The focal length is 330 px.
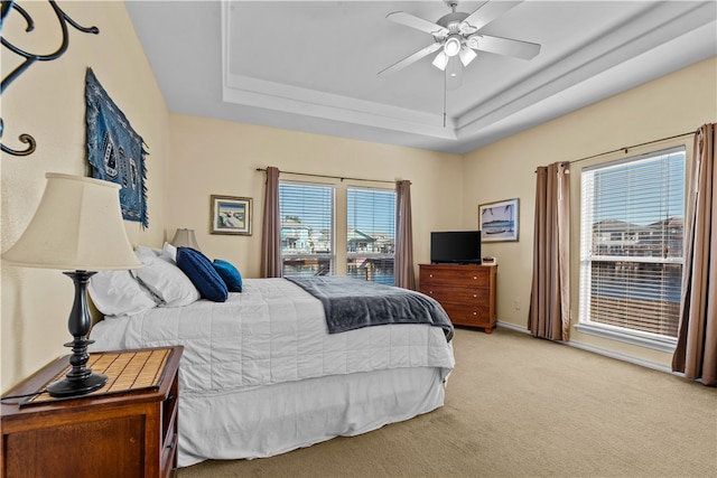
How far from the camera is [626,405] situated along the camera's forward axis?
2.35 metres

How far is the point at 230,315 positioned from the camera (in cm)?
181

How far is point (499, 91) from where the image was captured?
3.91 metres

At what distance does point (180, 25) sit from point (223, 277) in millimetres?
1873

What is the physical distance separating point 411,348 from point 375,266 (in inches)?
113

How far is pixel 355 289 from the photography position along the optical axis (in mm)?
2580

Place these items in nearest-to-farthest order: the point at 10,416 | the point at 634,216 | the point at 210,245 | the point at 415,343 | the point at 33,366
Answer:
the point at 10,416, the point at 33,366, the point at 415,343, the point at 634,216, the point at 210,245

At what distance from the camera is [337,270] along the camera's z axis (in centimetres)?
473

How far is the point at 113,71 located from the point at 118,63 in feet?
0.40

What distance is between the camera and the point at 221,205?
4117 millimetres

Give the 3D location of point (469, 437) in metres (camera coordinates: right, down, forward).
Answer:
(0.66, 1.18, 1.95)

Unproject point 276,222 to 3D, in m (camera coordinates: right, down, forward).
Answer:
(-1.06, -0.22, 4.22)

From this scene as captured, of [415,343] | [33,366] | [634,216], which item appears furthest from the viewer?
[634,216]

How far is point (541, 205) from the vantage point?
4.08 m

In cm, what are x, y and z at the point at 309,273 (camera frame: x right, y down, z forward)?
(-68, 49, 462)

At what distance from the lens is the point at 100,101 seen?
5.74 ft

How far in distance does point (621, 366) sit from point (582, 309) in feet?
2.49

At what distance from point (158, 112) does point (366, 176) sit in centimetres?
269

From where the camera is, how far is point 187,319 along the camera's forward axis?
1710 mm

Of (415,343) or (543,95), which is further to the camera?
(543,95)

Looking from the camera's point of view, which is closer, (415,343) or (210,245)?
(415,343)

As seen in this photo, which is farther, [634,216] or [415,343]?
[634,216]

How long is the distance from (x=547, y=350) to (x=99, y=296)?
4.01 metres
